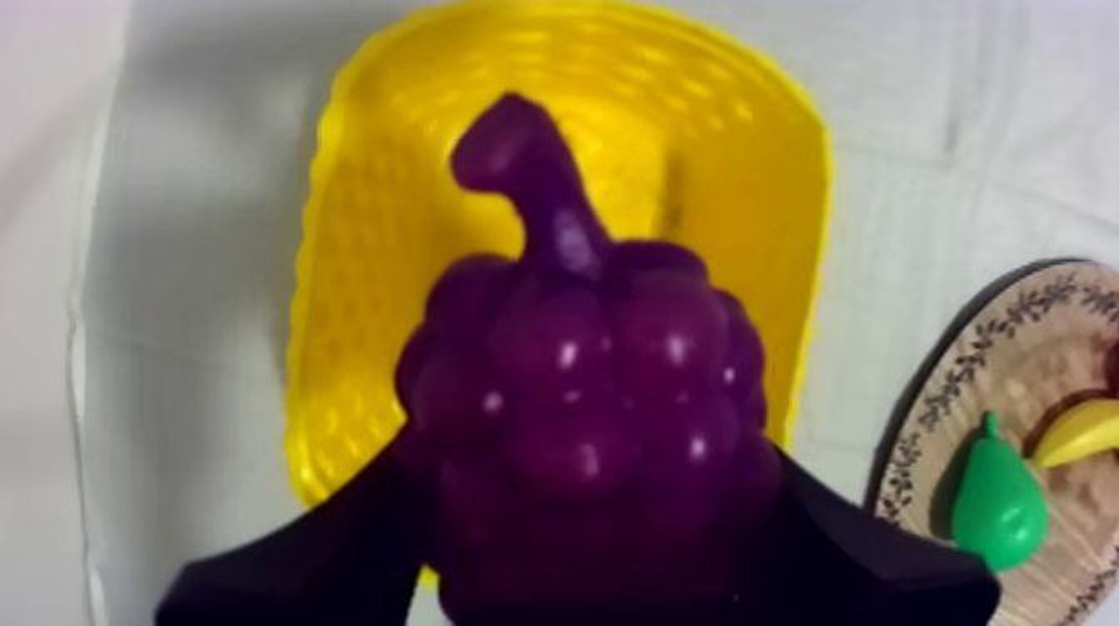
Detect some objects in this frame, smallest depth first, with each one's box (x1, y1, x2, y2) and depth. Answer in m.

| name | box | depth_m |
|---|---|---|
| green toy pear | [951, 413, 1047, 571] | 0.304 |
| yellow plastic basket | [286, 0, 829, 504] | 0.313 |
| yellow toy banana | [1032, 398, 1119, 468] | 0.319 |
| decorated plate | [869, 261, 1119, 626] | 0.341 |

